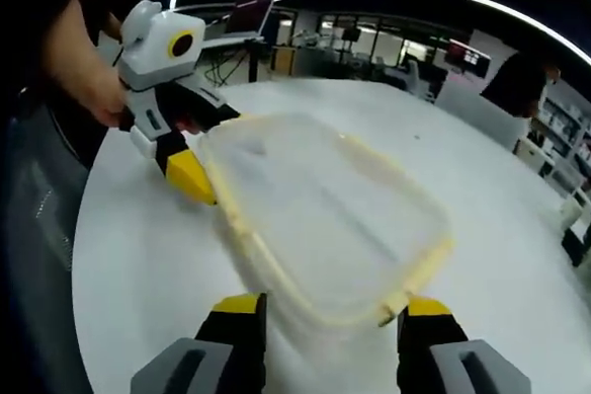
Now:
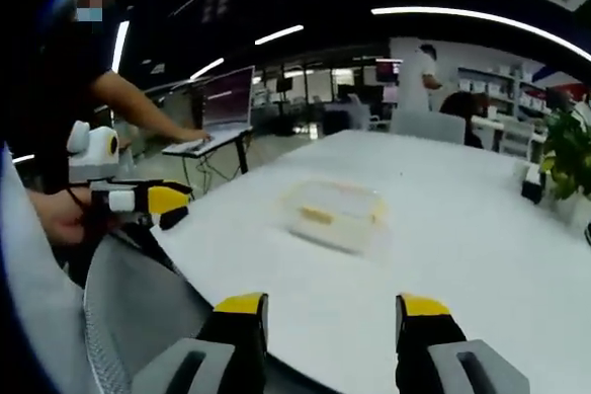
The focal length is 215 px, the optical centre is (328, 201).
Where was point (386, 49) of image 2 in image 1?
[465, 37]
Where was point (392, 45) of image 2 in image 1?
[473, 36]
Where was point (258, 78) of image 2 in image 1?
[330, 23]
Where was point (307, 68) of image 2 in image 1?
[381, 29]
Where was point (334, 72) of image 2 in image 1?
[407, 43]
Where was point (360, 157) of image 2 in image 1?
[378, 105]
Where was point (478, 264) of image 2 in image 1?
hidden
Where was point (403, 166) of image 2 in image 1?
[426, 132]
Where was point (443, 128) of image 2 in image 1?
[496, 123]
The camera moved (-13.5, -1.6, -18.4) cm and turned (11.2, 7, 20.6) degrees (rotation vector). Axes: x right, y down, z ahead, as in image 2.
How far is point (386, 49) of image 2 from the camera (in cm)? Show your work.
Match in image 1: (465, 37)
Lens distortion: too large to triangulate
Depth by eye ≈ 457.6 cm
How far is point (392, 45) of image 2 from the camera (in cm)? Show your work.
Match in image 1: (473, 36)
Lens distortion: too large to triangulate
Depth by eye ≈ 451.4 cm
